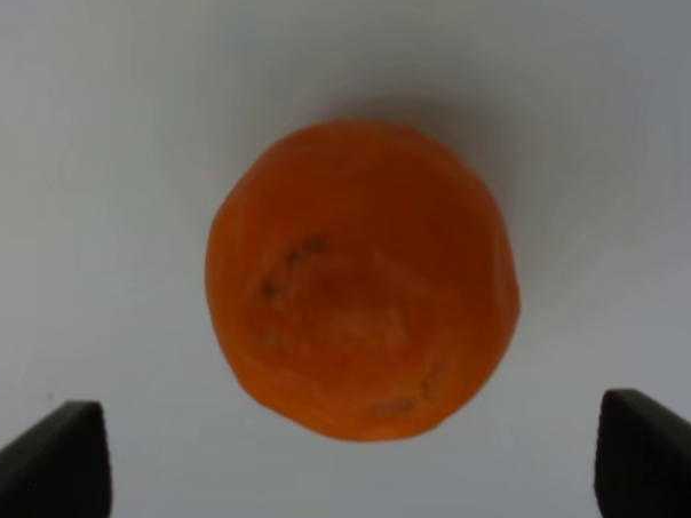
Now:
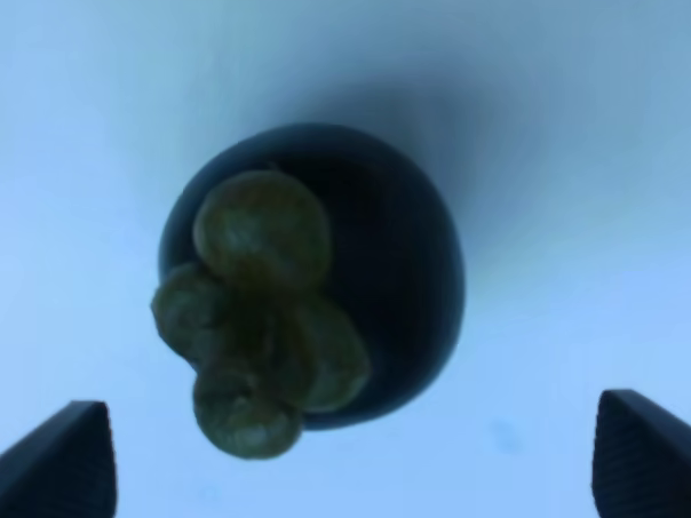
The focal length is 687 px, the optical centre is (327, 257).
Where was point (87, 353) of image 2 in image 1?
out of view
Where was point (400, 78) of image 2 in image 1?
out of view
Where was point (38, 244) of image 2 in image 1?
out of view
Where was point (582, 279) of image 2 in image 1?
out of view
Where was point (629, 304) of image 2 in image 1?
out of view
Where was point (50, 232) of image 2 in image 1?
out of view
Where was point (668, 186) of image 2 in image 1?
out of view
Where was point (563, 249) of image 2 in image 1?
out of view
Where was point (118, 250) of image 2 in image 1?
out of view
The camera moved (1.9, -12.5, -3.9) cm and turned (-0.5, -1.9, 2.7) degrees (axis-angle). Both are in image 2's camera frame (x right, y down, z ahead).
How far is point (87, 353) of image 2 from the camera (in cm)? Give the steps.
Match in image 1: out of view, so can't triangulate
Depth ~ 20.0 cm
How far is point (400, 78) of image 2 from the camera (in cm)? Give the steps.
Match in image 1: out of view, so can't triangulate
Depth ~ 16.5 cm
